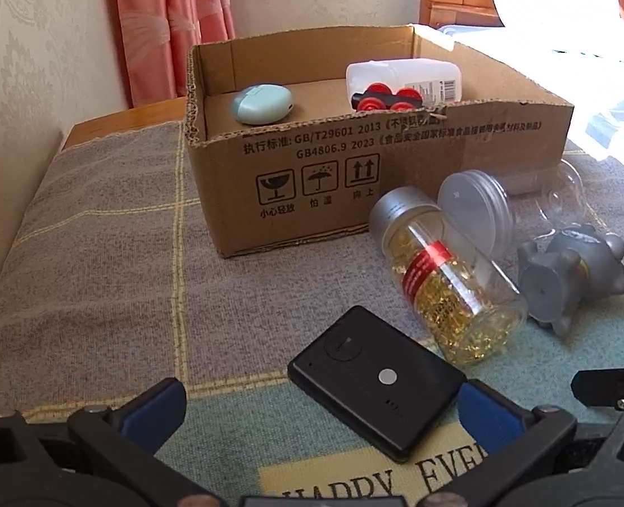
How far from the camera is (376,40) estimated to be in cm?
41.5

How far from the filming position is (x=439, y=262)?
182mm

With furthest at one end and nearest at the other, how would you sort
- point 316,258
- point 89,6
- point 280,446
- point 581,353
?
point 89,6 → point 316,258 → point 581,353 → point 280,446

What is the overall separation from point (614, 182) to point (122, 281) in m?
0.41

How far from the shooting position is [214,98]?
40.1cm

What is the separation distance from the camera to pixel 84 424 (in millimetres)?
80

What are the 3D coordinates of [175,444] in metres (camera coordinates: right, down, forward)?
(-0.060, 0.082, 0.162)

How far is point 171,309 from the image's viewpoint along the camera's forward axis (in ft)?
0.70

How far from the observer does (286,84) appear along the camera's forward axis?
0.42 metres

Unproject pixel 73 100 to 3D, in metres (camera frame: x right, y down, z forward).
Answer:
(-0.317, -0.209, 0.470)

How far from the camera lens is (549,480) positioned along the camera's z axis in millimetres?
57

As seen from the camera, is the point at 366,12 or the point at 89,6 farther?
the point at 366,12

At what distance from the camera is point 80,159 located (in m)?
0.35

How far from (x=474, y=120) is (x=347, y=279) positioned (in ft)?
0.39

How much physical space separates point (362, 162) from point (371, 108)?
6.1cm

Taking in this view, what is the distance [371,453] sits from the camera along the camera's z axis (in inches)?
6.21

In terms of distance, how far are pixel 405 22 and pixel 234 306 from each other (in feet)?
4.97

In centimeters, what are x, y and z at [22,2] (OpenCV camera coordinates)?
(-29.7, -26.5, 29.4)

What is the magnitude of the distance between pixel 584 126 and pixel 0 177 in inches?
37.57

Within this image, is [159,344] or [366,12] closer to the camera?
[159,344]

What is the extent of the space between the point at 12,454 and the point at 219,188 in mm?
161

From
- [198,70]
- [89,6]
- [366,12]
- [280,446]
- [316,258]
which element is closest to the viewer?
[280,446]

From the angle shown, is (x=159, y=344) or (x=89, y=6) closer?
(x=159, y=344)
